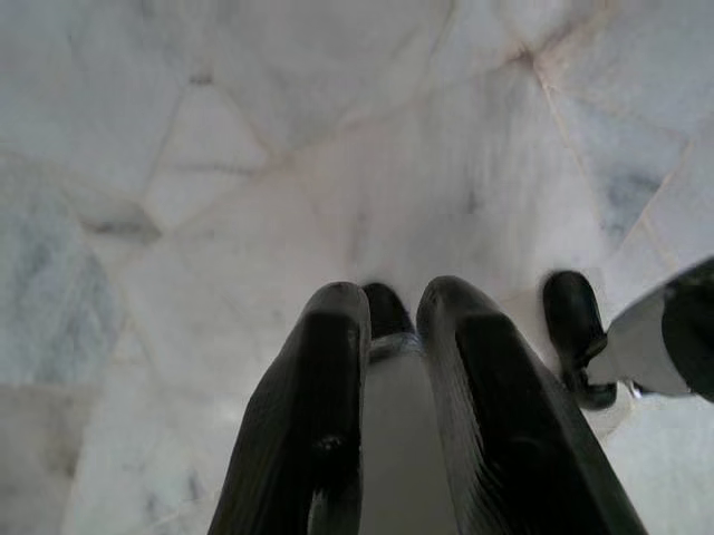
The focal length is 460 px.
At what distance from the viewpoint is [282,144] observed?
0.647m

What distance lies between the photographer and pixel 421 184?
642 millimetres

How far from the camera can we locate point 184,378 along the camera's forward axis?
2.189 ft

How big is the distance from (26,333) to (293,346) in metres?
0.773

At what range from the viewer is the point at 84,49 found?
0.654 metres

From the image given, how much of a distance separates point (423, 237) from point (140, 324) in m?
0.434

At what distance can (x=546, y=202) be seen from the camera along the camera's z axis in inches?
25.12

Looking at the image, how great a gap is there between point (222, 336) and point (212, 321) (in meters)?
0.026

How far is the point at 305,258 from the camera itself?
25.68 inches

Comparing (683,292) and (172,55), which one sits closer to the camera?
(683,292)

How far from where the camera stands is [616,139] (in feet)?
2.072

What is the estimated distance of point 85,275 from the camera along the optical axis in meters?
0.664

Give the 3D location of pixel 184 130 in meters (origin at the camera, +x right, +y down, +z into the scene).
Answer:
(-0.254, -0.196, 0.650)

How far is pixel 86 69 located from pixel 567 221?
0.727 meters

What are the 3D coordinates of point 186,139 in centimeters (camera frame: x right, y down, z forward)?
(-25.1, -18.3, 65.1)

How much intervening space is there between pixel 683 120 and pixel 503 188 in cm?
26.7

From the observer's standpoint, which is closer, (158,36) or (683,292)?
(683,292)

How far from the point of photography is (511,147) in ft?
2.089

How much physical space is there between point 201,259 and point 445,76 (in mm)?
437

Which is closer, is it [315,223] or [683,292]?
[683,292]

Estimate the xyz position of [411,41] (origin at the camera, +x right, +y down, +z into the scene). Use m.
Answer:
(0.072, -0.318, 0.635)
